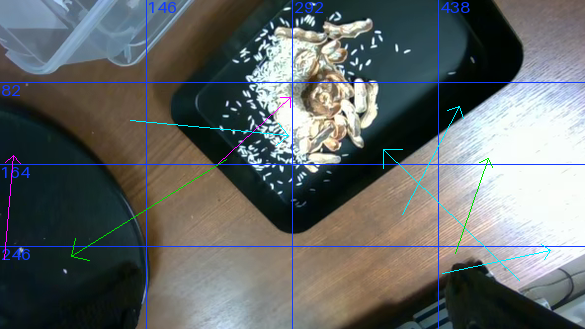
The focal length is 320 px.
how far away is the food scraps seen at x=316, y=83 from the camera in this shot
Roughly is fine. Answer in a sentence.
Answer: From where the picture was taken, the food scraps seen at x=316, y=83 is about 290 mm away.
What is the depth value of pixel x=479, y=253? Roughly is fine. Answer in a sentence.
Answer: From where the picture was taken, pixel x=479, y=253 is about 366 mm away.
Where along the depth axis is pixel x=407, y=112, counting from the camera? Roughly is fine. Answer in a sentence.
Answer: Relative to the camera, pixel x=407, y=112 sits at a depth of 316 mm.
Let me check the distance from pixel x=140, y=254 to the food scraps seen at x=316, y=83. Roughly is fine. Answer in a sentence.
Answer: From pixel x=140, y=254 to the food scraps seen at x=316, y=83 it is 306 mm.
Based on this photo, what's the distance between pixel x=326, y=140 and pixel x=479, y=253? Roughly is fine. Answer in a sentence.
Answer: Pixel x=326, y=140 and pixel x=479, y=253 are 223 mm apart.
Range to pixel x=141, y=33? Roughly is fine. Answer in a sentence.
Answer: Along the camera's viewing axis, pixel x=141, y=33 is 313 mm out.
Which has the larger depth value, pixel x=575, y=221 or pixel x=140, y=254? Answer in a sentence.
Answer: Given pixel x=575, y=221 and pixel x=140, y=254, the farther one from the lens is pixel x=140, y=254.
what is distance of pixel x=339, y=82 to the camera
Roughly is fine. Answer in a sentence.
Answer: The camera sees pixel x=339, y=82 at a depth of 300 mm.
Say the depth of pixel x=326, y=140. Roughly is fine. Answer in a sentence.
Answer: The camera is separated from pixel x=326, y=140 by 329 mm.
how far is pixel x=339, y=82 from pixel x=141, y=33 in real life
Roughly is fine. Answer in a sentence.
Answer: From pixel x=141, y=33 to pixel x=339, y=82 it is 200 mm.
